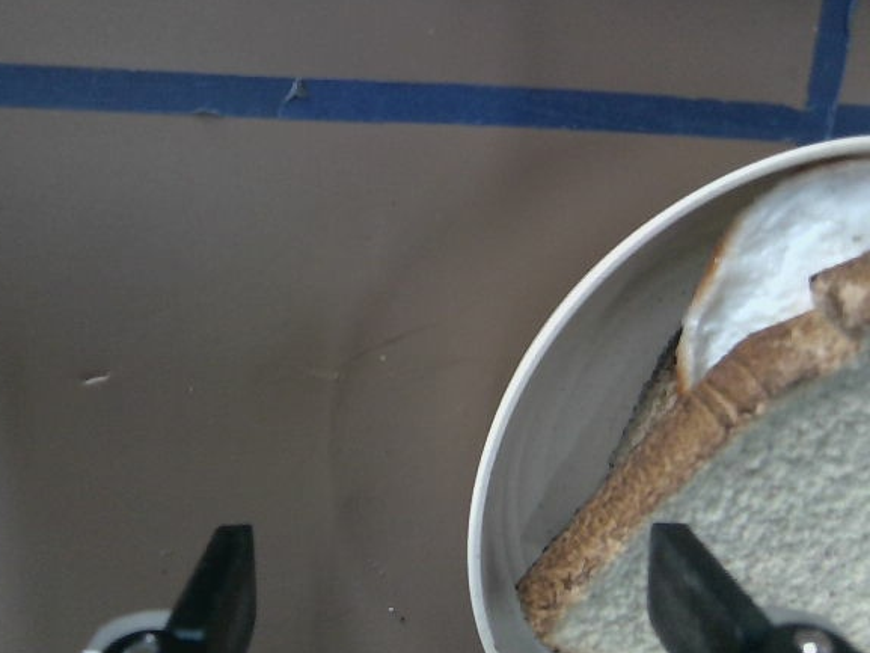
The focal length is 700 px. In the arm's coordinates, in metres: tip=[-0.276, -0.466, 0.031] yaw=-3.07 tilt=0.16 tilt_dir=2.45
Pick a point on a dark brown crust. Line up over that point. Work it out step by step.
Dark brown crust: at (807, 346)
Where the gripper would land: (419, 466)
Offset right in the picture ≈ 0.079 m
Offset up in the picture ≈ 0.047 m
Picture right, in the arm's axes = (cos(yaw), sin(yaw)) = (cos(-3.07), sin(-3.07)) = (-0.997, -0.072)
Picture up, in the arm's axes = (-sin(yaw), cos(yaw)) = (0.072, -0.997)
Move = offset right × picture right + offset up × picture up = 0.079 × (-0.997, -0.072) + 0.047 × (0.072, -0.997) = (-0.075, -0.053) m
New position = tip + move = (-0.276, -0.466) + (-0.075, -0.053) = (-0.351, -0.519) m
Distance to move = √((-0.075)² + (-0.053)²) = 0.092 m
Lined up to begin with (within 0.02 m)? 0.092 ≥ 0.02, so no
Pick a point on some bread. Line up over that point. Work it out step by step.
Bread: at (771, 489)
Where the gripper would land: (419, 466)
Offset right in the picture ≈ 0.078 m
Offset up in the picture ≈ 0.009 m (as if seen from straight overhead; perspective puts the point's pixel below the landing spot)
Picture right, in the arm's axes = (cos(yaw), sin(yaw)) = (cos(-3.07), sin(-3.07)) = (-0.997, -0.072)
Picture up, in the arm's axes = (-sin(yaw), cos(yaw)) = (0.072, -0.997)
Move = offset right × picture right + offset up × picture up = 0.078 × (-0.997, -0.072) + 0.009 × (0.072, -0.997) = (-0.077, -0.015) m
New position = tip + move = (-0.276, -0.466) + (-0.077, -0.015) = (-0.353, -0.481) m
Distance to move = √((-0.077)² + (-0.015)²) = 0.078 m
Lined up to begin with (within 0.02 m)? 0.078 ≥ 0.02, so no
